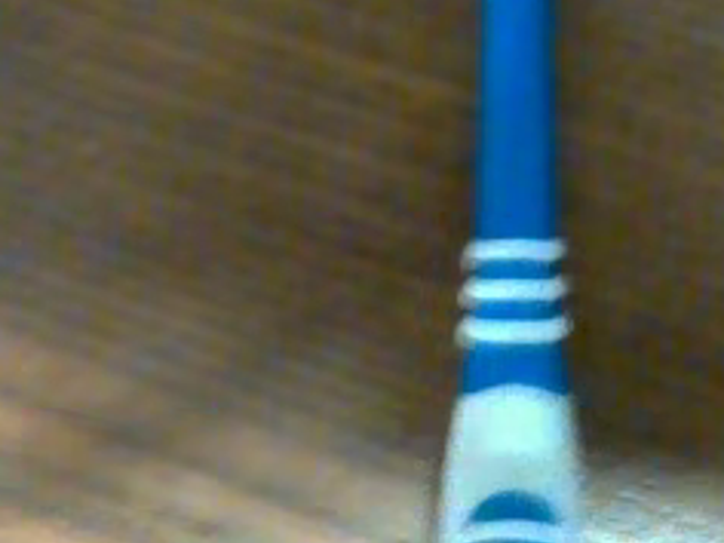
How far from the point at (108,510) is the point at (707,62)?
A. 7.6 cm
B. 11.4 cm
A.

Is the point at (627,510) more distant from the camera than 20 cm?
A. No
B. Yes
A.

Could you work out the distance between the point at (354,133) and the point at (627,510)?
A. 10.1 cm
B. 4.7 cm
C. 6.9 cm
B.

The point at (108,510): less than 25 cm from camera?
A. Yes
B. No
A.

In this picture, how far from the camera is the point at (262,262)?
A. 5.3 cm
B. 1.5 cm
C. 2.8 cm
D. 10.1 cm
D.

